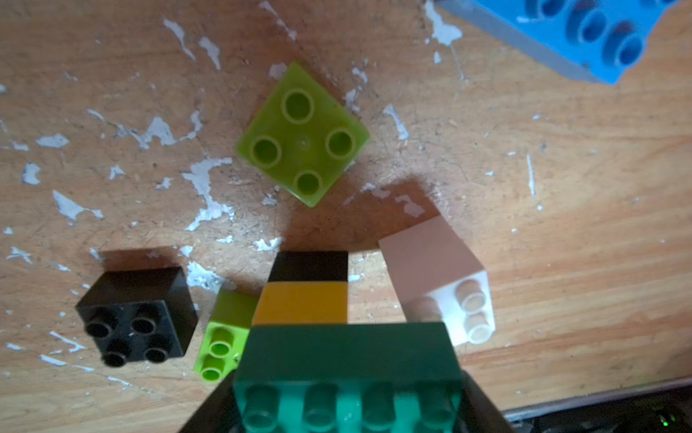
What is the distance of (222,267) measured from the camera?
0.15 meters

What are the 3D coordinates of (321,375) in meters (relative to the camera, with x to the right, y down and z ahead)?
(-0.007, 0.041, 0.081)

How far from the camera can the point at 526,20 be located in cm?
9.3

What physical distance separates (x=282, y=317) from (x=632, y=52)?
14.8 cm

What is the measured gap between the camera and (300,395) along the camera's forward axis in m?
0.08

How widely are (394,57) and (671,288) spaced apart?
0.692 feet

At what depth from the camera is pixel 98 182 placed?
12.4 cm

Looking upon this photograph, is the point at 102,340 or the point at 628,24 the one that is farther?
the point at 102,340

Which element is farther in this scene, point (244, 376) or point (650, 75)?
point (650, 75)

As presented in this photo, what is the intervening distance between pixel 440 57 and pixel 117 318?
0.559 feet

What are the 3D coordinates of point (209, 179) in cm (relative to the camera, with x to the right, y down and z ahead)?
(-5.9, -1.5, 12.7)

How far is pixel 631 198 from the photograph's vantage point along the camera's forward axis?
14.7cm

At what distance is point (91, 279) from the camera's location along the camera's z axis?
0.14 meters

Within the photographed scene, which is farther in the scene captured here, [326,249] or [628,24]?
[326,249]

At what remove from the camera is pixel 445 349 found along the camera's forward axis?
0.08 meters

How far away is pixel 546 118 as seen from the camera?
0.13m

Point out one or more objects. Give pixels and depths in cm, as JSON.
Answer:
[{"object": "yellow-black leg", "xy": [304, 299], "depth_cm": 11.9}, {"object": "dark green brick", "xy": [347, 356], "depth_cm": 8.5}]

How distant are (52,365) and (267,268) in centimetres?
14.0
